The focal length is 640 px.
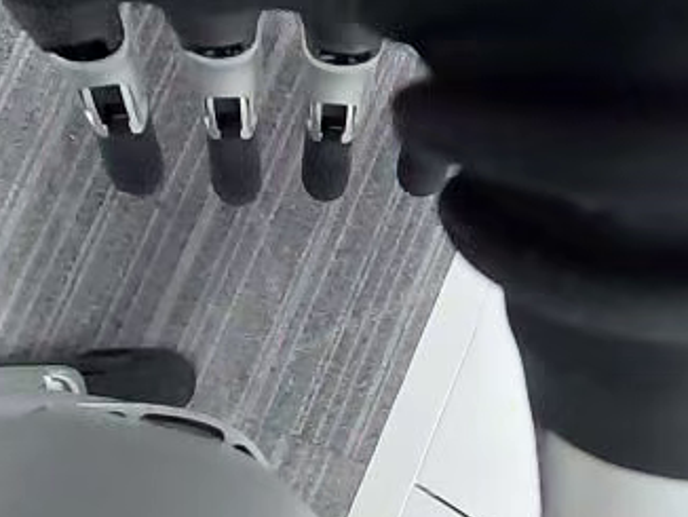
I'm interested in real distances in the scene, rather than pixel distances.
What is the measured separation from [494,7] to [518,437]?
0.548 metres

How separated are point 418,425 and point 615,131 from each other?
0.608 meters

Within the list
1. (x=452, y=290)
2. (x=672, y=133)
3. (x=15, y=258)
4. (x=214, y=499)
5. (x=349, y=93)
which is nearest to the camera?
(x=672, y=133)

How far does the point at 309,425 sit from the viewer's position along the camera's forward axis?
0.603 m

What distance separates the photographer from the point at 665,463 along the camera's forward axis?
6.1 cm

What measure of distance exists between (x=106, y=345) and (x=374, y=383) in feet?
0.817

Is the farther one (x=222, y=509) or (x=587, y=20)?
(x=222, y=509)

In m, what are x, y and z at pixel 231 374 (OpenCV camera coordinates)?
(-0.098, 0.101, 0.566)

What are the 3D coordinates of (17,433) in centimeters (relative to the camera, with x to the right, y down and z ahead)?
(-5.9, 3.2, 11.9)

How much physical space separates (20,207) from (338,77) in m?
0.422

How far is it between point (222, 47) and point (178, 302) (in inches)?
15.76

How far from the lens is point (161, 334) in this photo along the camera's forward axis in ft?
1.769

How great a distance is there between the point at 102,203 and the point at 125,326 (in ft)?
0.333

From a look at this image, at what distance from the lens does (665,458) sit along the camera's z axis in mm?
61

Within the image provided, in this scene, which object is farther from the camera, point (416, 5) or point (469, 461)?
point (469, 461)

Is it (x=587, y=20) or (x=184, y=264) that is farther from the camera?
(x=184, y=264)

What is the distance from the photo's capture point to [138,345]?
53.5 cm

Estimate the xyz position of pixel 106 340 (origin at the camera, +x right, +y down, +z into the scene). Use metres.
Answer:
(-0.192, 0.066, 0.527)

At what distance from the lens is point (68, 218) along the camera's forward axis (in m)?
0.505

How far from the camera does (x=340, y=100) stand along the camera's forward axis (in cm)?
16.1

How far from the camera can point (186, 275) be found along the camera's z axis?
1.765 feet

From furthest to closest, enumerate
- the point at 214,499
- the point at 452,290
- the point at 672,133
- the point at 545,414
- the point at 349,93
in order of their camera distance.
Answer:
the point at 452,290 > the point at 349,93 > the point at 214,499 > the point at 545,414 > the point at 672,133

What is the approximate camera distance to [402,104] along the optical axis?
70 millimetres
